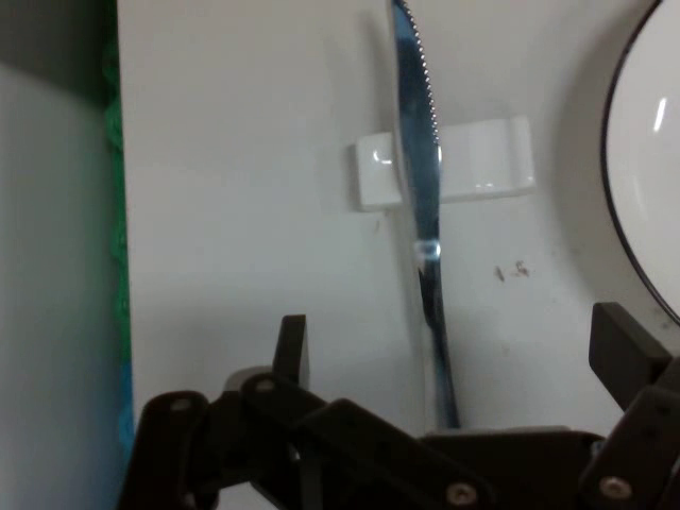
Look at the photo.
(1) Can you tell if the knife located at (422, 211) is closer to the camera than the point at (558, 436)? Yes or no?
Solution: No.
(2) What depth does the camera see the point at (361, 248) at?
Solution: 29.0 centimeters.
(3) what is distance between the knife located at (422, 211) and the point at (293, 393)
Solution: 16.0 centimeters.
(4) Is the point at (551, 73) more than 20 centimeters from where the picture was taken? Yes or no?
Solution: Yes.
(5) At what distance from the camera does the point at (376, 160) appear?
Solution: 27.5 centimeters.
